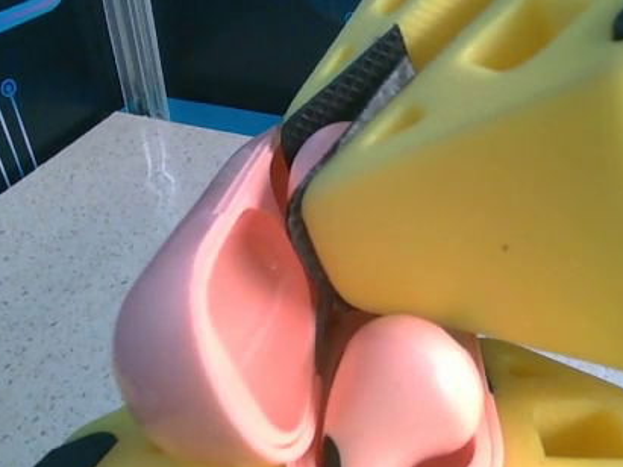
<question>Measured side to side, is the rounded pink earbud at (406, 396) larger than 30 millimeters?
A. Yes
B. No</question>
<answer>B</answer>
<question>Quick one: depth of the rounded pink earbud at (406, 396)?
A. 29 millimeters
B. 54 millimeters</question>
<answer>B</answer>
